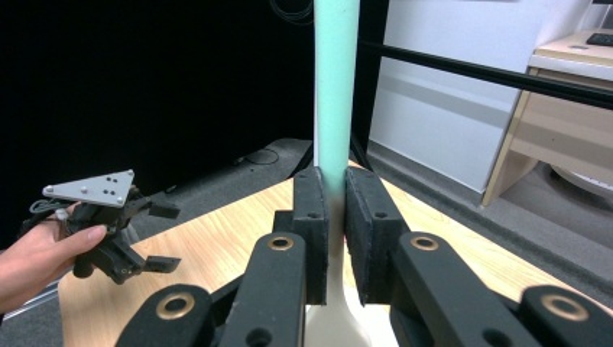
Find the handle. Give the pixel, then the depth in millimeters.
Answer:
[336, 94], 84 millimeters

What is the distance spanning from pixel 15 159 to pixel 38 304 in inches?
21.30

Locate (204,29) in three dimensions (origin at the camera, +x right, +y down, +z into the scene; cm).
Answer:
(-41.2, -58.3, 127.1)

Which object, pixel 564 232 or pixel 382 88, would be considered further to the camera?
pixel 382 88

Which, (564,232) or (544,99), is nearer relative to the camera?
(544,99)

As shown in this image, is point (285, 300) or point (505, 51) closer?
point (285, 300)

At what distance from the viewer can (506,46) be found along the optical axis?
1.189 metres

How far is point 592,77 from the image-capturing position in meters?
1.037

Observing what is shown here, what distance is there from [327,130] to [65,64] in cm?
129.5

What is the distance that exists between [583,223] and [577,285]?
1.351 ft

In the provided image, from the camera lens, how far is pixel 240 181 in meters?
1.726

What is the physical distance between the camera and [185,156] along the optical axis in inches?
58.80

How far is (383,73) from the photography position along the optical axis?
5.468 ft

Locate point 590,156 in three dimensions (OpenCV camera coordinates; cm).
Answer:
(104.4, -6.0, 114.4)

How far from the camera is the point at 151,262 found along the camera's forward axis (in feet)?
1.237

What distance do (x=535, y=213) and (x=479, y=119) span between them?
1.791 feet

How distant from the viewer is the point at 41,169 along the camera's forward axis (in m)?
1.137

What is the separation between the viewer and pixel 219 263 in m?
0.496
